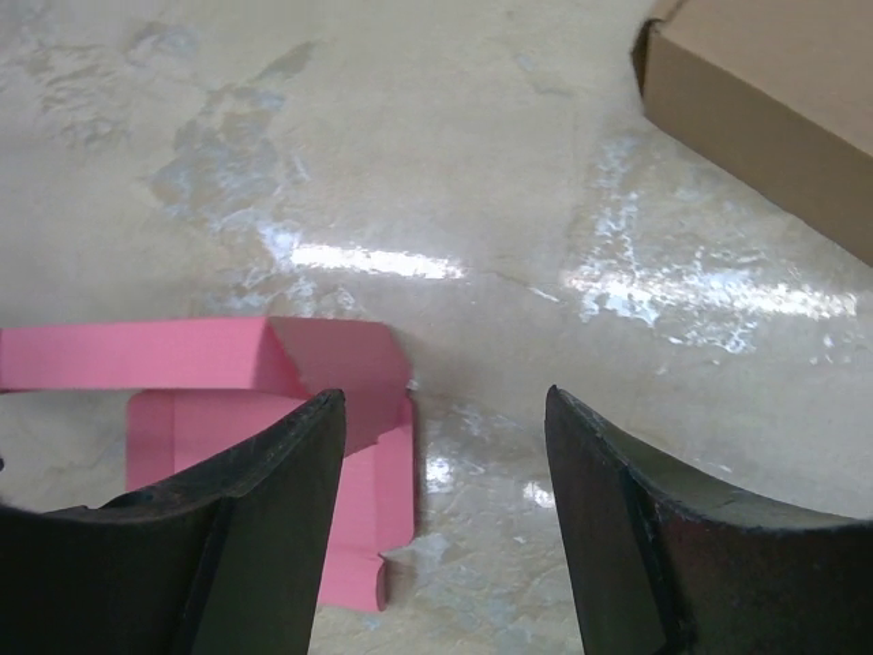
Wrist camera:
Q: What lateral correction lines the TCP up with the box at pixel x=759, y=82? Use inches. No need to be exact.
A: 3 to the right
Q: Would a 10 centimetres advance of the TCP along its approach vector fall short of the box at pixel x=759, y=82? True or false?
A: False.
